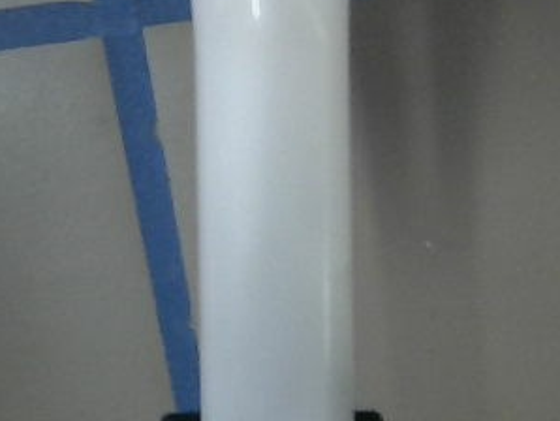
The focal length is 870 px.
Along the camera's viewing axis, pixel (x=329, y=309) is 13.2 cm out.
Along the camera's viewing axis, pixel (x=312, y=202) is 12.9 cm out.
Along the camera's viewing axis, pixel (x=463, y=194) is 23.4 cm out.
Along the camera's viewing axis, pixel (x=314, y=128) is 12.7 cm out.
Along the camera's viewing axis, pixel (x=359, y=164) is 22.7 cm out.
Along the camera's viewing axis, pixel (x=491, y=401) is 26.8 cm out.
